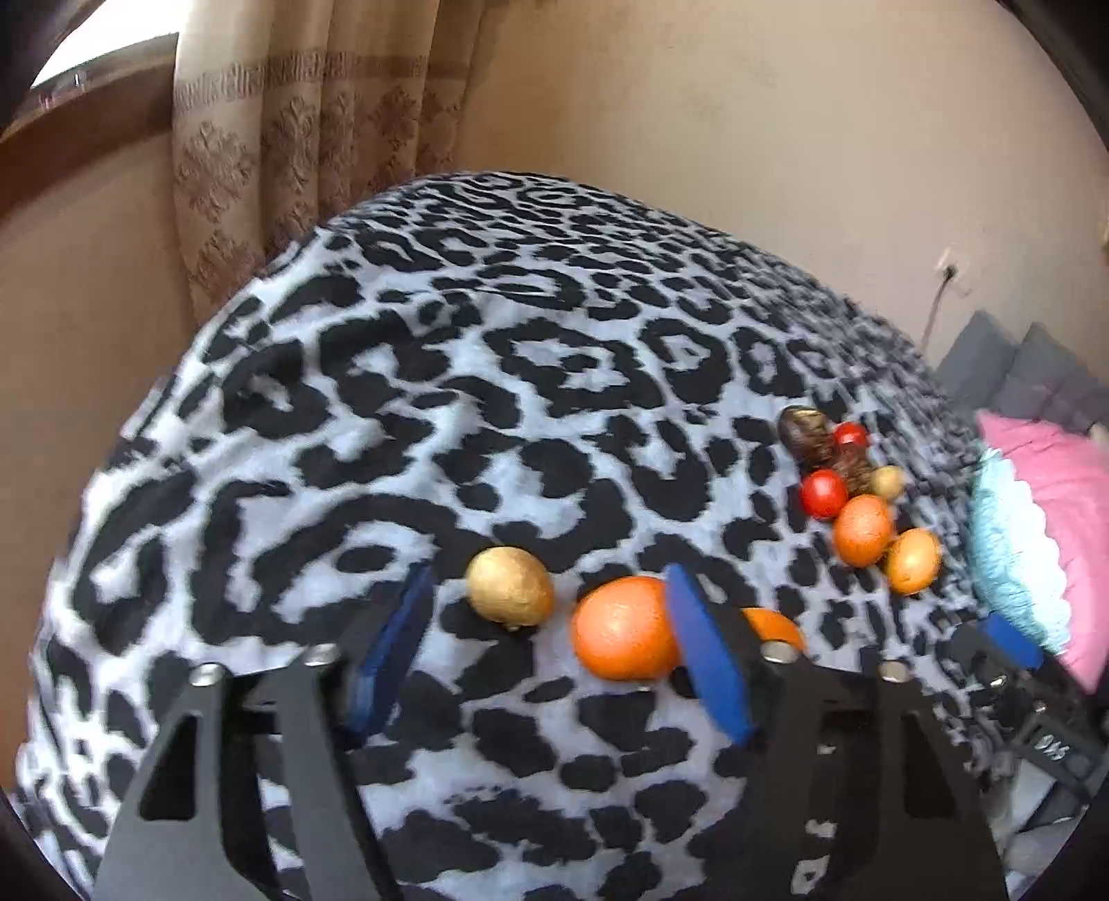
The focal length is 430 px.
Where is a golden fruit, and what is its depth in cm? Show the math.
Position in the image: (509, 587)
Opposite edges: (465, 588), (554, 588)
Span in pixels = 554 - 465 = 89 px
True span ~ 2.9 cm
Distance = focal length * true span / span in pixels = 430 * 2.9 / 89 = 14.0 cm
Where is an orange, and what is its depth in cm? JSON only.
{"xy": [624, 627], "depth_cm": 12.0}
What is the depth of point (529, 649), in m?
0.133
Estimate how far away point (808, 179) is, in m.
0.819
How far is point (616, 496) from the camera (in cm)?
18.4
